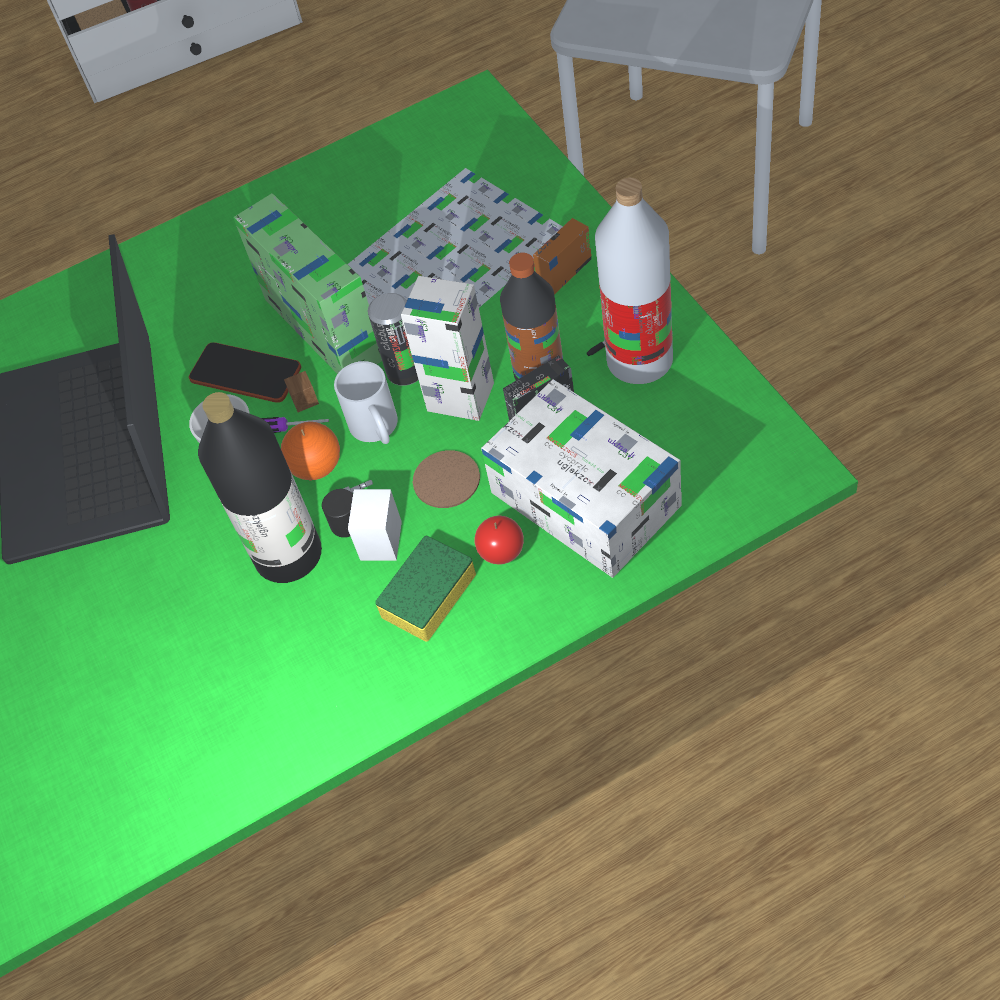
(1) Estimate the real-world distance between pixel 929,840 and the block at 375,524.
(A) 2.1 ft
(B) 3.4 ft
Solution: (B) 3.4 ft
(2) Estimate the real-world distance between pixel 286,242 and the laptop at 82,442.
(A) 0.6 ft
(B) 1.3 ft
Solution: (B) 1.3 ft
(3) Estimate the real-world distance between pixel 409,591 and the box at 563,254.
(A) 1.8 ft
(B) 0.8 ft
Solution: (A) 1.8 ft
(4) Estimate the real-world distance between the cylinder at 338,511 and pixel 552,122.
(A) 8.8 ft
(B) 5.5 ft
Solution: (B) 5.5 ft
